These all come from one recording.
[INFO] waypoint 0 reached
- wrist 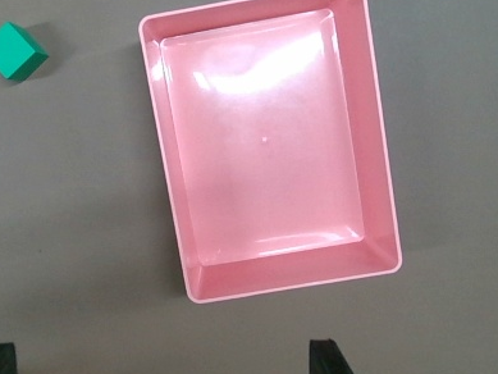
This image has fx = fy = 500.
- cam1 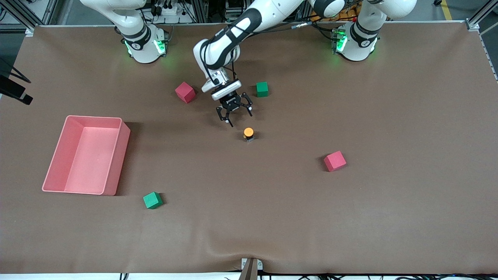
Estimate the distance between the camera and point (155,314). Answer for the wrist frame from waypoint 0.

around 66.6 centimetres

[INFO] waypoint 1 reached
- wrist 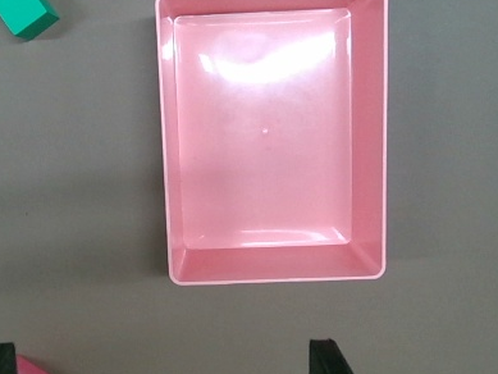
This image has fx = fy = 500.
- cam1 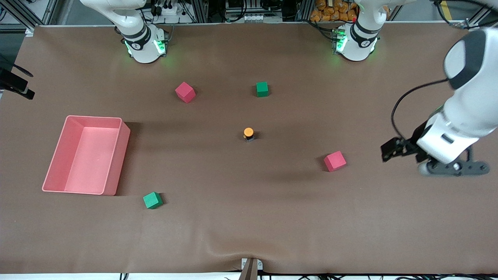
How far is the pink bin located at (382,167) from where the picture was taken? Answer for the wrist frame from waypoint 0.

around 55.7 centimetres

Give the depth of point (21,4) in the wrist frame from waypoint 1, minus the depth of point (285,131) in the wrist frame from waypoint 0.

-9.9 centimetres

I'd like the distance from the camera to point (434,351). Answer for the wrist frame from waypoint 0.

around 69.8 centimetres

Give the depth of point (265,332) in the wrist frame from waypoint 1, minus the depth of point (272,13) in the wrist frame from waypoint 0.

9.8 centimetres

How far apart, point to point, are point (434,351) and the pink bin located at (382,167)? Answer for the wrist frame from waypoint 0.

around 29.8 centimetres

